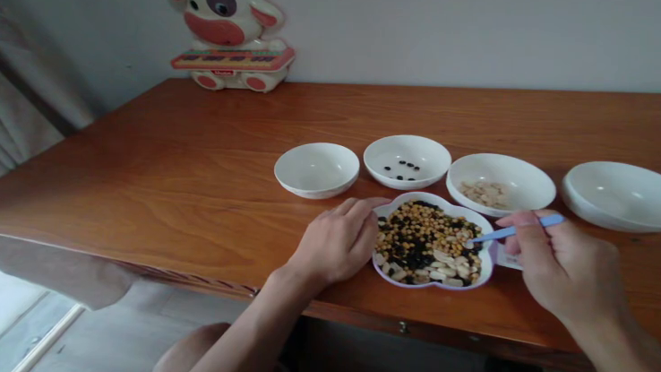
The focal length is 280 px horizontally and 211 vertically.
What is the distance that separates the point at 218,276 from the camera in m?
0.358

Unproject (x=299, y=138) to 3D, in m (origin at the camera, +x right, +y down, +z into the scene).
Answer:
(-0.059, -0.121, 0.521)

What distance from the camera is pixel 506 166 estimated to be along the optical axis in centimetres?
35.9

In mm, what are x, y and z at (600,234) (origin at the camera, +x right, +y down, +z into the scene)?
(325, 75, 334)

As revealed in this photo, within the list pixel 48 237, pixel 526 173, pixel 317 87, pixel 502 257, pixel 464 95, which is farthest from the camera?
pixel 317 87

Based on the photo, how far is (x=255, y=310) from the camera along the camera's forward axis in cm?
27.9

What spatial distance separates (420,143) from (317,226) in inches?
8.54

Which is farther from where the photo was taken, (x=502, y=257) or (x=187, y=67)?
(x=187, y=67)

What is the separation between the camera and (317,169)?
0.415 m

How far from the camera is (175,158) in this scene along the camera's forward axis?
0.515 meters

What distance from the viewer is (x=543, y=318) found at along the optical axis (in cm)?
27.8

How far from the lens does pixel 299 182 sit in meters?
0.419

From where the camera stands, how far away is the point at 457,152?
0.447 metres

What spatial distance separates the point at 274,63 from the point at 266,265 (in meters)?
0.521

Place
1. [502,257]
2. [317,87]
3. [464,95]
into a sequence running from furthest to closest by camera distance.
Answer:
[317,87]
[464,95]
[502,257]

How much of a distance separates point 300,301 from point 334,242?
79 mm

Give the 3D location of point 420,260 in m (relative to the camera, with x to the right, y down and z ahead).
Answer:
(0.098, 0.105, 0.310)

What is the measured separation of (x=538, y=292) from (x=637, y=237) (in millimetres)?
215

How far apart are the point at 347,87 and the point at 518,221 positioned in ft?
1.820

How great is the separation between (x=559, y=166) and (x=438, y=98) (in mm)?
295

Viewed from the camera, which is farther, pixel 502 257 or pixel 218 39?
pixel 218 39

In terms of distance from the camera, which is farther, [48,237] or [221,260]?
[48,237]

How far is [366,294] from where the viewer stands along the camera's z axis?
310mm
